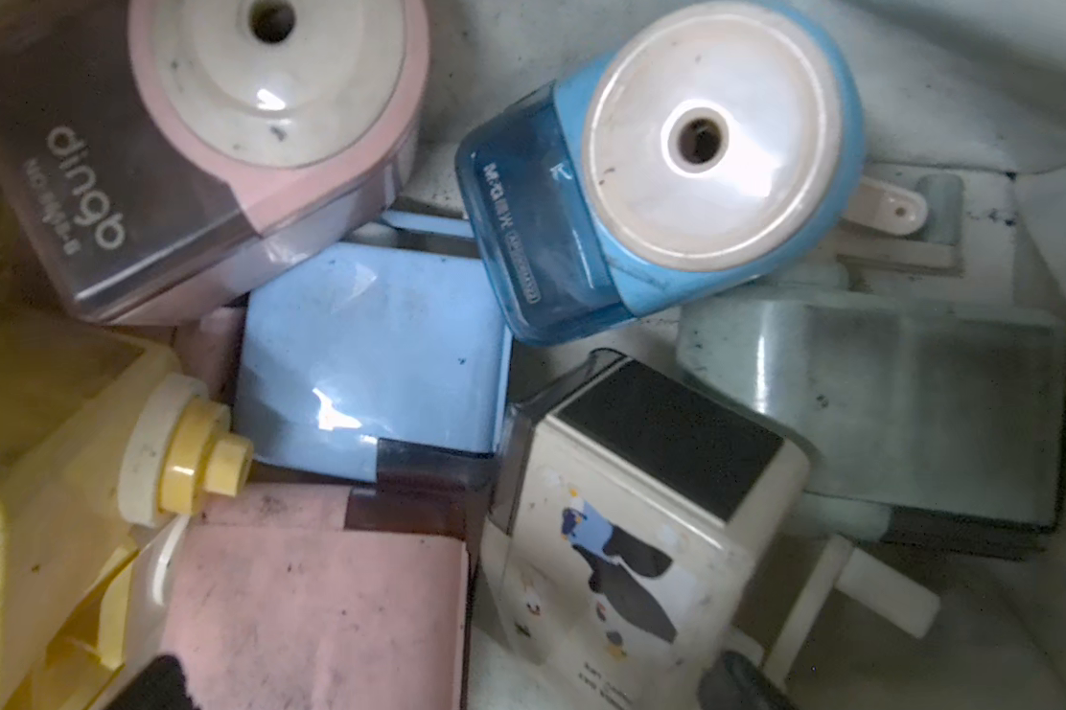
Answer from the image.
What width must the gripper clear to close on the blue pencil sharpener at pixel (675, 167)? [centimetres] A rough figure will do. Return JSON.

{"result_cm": 5}

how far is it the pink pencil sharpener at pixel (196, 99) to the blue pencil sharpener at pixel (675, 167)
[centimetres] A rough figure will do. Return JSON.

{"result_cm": 10}

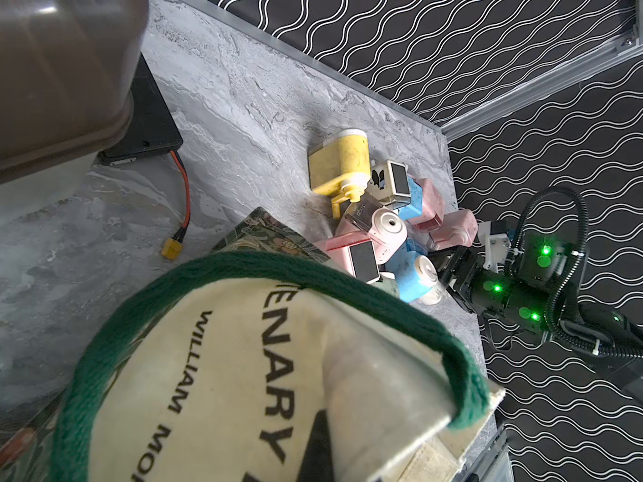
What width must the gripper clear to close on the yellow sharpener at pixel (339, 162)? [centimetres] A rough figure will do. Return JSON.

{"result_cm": 9}

